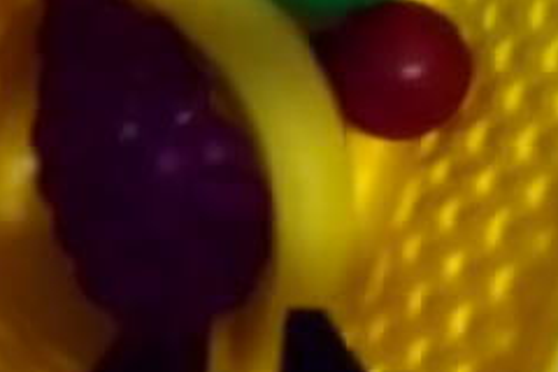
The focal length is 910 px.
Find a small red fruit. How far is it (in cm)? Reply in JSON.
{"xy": [394, 54], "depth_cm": 26.9}
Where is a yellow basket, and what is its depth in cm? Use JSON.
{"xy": [487, 198], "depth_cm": 26.5}
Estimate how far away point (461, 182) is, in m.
0.28
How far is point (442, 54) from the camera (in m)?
0.27
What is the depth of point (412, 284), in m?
0.28
